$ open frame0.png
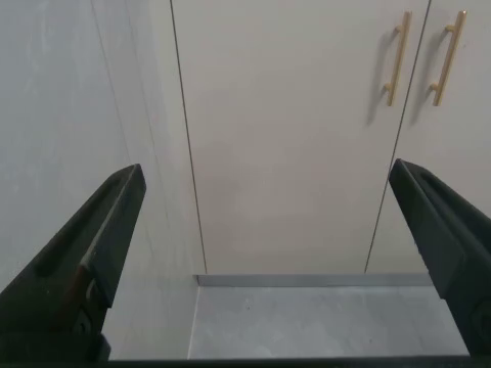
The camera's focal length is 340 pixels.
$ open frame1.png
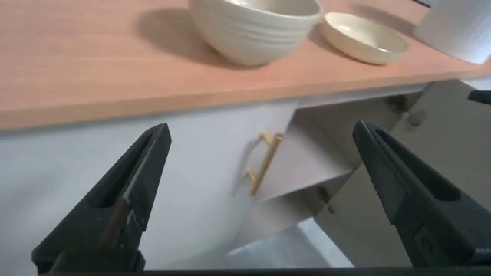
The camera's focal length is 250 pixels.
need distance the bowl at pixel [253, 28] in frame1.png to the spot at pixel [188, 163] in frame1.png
19.6 centimetres
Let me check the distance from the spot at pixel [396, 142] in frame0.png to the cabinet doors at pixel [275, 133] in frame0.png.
24.2 centimetres
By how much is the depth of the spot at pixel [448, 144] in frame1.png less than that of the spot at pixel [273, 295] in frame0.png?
40.2 centimetres
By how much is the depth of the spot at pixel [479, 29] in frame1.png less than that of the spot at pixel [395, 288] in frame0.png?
50.1 centimetres
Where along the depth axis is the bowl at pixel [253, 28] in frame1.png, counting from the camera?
22.6 centimetres
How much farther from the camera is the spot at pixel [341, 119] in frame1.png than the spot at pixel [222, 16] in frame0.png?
22.2 centimetres
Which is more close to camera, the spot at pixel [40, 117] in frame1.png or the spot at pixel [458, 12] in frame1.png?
The spot at pixel [40, 117] in frame1.png
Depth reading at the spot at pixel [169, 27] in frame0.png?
55.5 centimetres
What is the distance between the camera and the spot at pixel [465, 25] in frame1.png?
47.5 centimetres
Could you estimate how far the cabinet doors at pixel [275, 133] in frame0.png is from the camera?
65.6 centimetres
